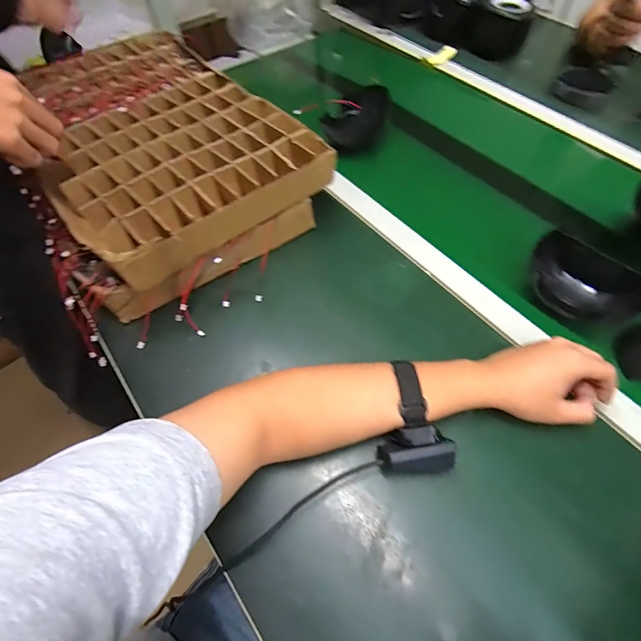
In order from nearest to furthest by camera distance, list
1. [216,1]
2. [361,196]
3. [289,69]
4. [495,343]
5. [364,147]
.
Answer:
[495,343] → [361,196] → [364,147] → [216,1] → [289,69]

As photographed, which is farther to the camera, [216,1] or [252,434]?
[216,1]

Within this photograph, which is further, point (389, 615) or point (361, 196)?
point (361, 196)

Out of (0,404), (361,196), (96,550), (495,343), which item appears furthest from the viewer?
(0,404)

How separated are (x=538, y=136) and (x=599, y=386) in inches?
34.24

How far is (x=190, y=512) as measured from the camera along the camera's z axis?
235 millimetres

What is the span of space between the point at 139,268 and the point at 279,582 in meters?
0.337

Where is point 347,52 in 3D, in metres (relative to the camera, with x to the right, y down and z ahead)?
(0.082, -0.816, 1.115)

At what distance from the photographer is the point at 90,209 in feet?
1.421

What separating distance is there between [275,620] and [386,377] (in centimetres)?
23.1

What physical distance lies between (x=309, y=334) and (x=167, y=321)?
0.183 meters

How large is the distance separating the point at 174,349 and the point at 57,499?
282 mm

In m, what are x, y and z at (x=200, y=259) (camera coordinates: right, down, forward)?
(-0.147, -0.074, 0.449)

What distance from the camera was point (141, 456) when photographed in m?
0.234

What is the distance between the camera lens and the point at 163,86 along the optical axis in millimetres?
558

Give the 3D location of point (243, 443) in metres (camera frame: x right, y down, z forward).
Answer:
(-0.066, 0.105, 0.312)

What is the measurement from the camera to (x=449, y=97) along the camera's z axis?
1016 mm

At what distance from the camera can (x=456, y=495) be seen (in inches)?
14.28

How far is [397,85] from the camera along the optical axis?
1.014m

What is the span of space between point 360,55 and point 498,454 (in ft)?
4.004

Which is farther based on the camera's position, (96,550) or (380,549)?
(380,549)

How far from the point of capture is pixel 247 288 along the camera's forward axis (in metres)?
0.489

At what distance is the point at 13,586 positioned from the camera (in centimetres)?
14.9
